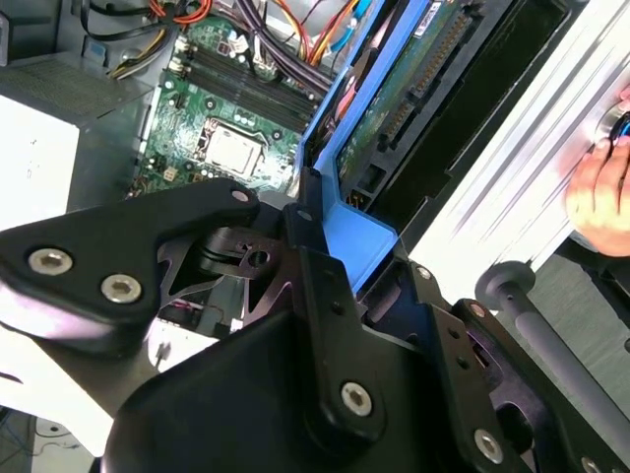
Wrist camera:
Estimate depth: the surface at (454, 62). Measure in inches. Round it. Use a full sentence.
The z-distance from the camera to the surface at (454, 62) is 5 inches.
Distance of the surface at (523, 402) from the lens? Measure in inches. Round it. Use a full sentence.
The surface at (523, 402) is at a depth of 4 inches.
Please tell me the depth of the surface at (270, 358) as seen from the camera. Measure in inches. Round it. Use a full sentence.
The range from the camera to the surface at (270, 358) is 3 inches.
Of the surface at (161, 393) and the surface at (285, 244), which has the smaller depth? Use a full sentence.
Of the surface at (161, 393) and the surface at (285, 244), the camera is closer to the surface at (161, 393).
Compared with the surface at (49, 286), is the surface at (381, 326) farther from the camera?
yes
dist the surface at (285, 244) to the surface at (454, 62)? Measure in inches. Round it. Use a full sentence.
The vector from the surface at (285, 244) to the surface at (454, 62) has a length of 3 inches.
